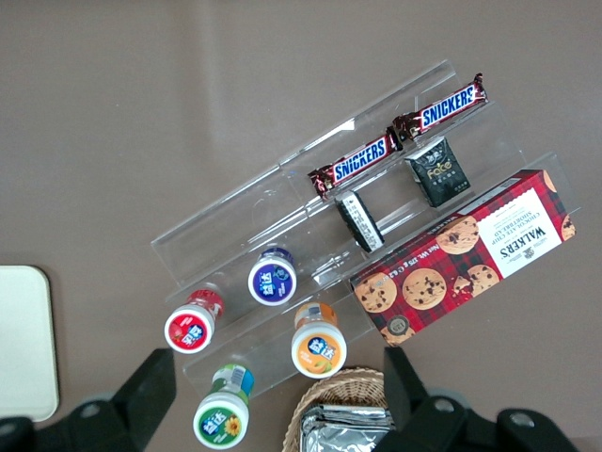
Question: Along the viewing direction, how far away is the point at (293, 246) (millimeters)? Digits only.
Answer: 575

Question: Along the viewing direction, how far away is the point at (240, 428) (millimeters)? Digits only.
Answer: 398

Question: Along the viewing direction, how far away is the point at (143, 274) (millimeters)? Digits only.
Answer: 579

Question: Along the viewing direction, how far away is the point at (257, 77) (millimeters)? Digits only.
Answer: 549

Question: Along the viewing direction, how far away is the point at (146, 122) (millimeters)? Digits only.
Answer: 552

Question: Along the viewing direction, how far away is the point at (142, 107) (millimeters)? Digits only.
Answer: 549

